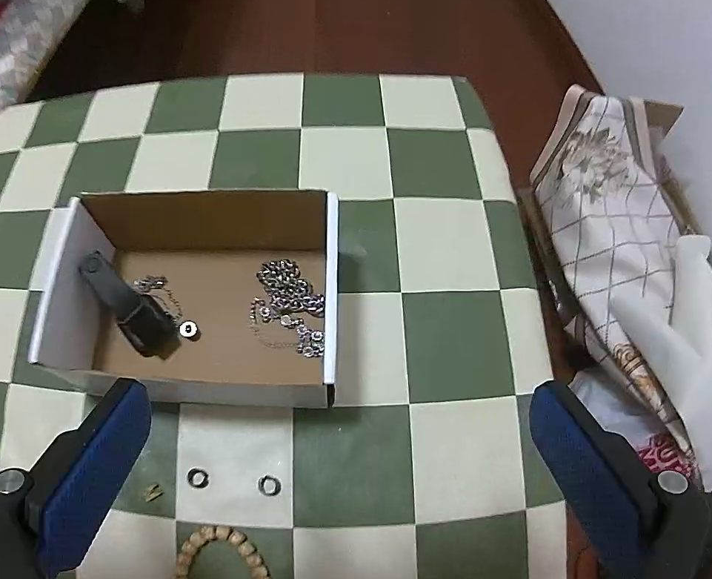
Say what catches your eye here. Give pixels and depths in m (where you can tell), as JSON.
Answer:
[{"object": "small ring", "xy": [190, 331]}, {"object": "black watch band", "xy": [127, 305]}, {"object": "green-and-cream checkered table", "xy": [416, 460], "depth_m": 0.284}, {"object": "open cardboard box", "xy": [193, 211], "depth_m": 0.293}]

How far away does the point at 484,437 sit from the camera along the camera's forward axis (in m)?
0.29

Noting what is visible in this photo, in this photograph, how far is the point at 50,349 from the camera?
9.35 inches

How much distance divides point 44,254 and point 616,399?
77.8 cm

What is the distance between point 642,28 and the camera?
77.4 cm

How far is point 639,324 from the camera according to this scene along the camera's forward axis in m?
0.56

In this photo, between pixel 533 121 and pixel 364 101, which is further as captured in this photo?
pixel 533 121

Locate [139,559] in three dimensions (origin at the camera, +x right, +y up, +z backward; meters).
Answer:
(-0.141, -0.184, -0.242)

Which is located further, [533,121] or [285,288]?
[533,121]

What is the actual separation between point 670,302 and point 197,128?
0.68m

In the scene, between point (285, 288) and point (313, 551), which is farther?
point (285, 288)

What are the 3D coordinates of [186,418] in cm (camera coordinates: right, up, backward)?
(-11.4, -8.9, -28.7)

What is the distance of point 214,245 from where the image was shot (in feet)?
1.09

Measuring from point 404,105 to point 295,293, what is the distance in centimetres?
22.1

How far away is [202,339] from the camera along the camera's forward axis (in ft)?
1.01

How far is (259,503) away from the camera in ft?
0.88

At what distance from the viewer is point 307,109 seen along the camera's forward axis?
406 mm

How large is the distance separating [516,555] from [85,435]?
285 mm
